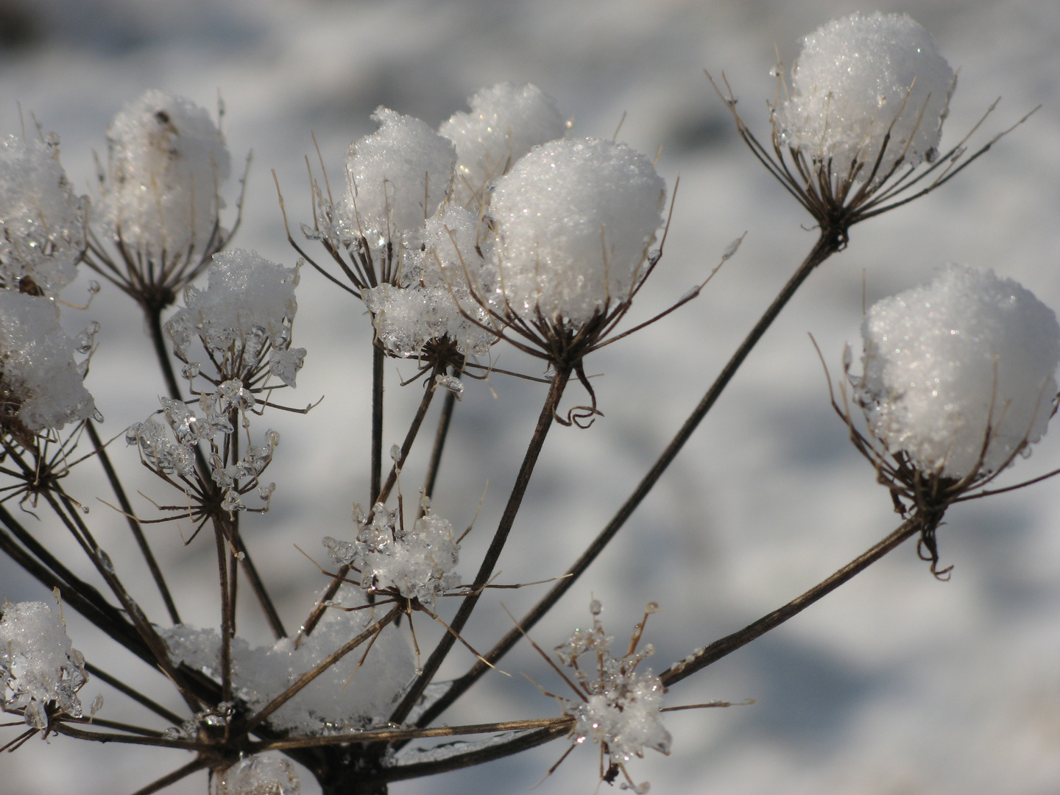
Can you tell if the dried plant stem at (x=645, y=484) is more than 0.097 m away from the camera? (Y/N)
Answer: Y
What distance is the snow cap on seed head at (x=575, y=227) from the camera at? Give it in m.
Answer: 0.110 m
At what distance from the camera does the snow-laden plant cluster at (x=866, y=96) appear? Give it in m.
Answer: 0.133 m
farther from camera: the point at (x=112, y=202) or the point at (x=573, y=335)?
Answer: the point at (x=112, y=202)
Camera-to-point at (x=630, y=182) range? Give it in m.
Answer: 0.111 m
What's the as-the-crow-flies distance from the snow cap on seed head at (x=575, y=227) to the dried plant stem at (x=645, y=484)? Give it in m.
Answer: 0.043 m
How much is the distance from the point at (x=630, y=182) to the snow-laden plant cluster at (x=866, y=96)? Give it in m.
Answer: 0.039 m
